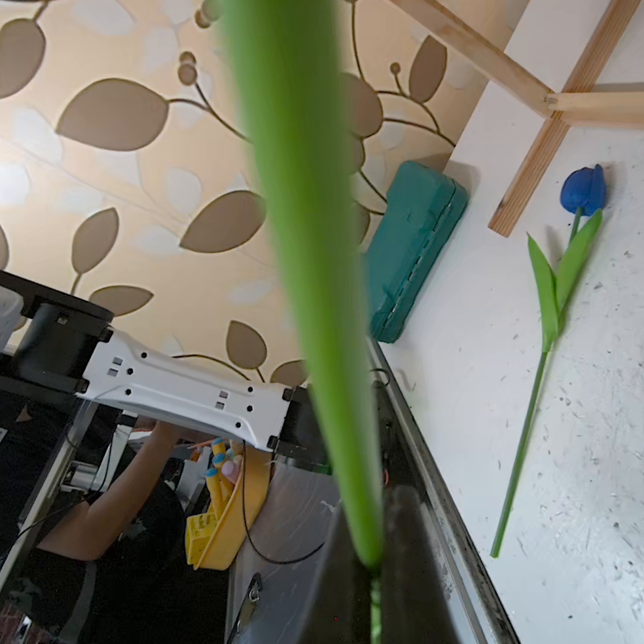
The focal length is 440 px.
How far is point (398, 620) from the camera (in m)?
0.066
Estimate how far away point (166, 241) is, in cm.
71.5
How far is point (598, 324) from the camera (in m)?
0.349
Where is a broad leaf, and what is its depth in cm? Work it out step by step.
Pixel: (544, 279)
Endpoints: (539, 246), (552, 344)
Size in pixels = sqrt((552 - 539)^2 + (344 - 246)^2) = 99 px
Actual size ≈ 8.5 cm
Depth = focal length * actual size / size in pixels = 440 * 8.5 / 99 = 37.8 cm
